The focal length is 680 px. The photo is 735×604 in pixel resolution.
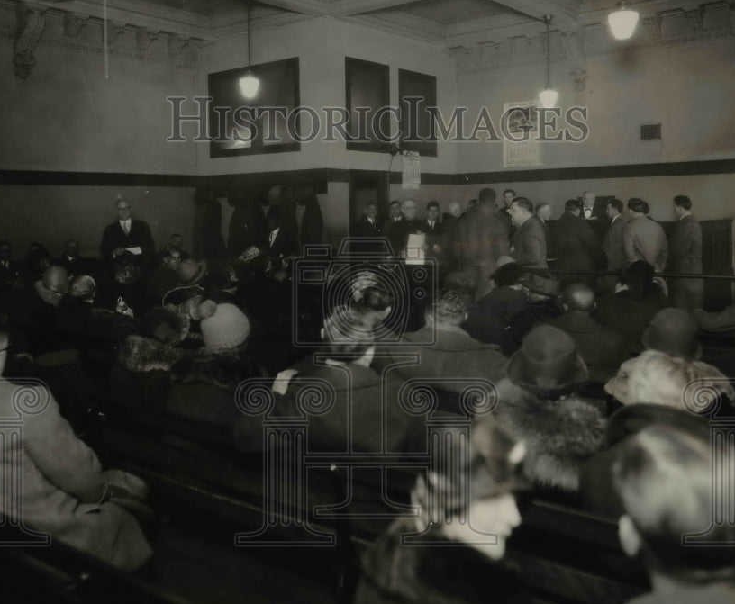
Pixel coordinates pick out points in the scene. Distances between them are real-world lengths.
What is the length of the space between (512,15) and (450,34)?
80 cm

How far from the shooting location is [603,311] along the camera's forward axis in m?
5.27

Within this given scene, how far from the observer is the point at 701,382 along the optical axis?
9.48 ft

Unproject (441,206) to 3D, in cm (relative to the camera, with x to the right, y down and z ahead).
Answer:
(96, -124, 886)

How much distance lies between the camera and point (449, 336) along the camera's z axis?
143 inches

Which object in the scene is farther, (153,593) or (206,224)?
(206,224)

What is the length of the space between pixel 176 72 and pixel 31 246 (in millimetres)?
2755

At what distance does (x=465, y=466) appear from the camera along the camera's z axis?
9.98ft

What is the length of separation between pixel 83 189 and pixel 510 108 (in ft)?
17.4

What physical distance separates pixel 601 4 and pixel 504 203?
2.57 meters

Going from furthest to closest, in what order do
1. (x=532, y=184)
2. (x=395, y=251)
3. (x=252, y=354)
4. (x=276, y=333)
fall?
(x=532, y=184) > (x=395, y=251) > (x=276, y=333) > (x=252, y=354)

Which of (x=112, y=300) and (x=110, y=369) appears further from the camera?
(x=112, y=300)

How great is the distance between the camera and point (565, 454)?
265cm

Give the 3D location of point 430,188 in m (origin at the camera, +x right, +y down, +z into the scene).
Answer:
(0.80, -1.45, 8.74)

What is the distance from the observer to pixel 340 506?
112 inches

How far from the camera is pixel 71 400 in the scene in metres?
3.91

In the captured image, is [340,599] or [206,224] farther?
[206,224]

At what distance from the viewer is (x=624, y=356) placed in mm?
4505

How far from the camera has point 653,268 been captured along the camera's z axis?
710 cm

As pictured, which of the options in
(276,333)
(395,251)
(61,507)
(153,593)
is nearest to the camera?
(153,593)

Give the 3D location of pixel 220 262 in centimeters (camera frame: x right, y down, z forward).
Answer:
(-153, -41, 707)

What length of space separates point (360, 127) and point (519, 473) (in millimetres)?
6548

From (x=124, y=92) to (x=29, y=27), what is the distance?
120 centimetres
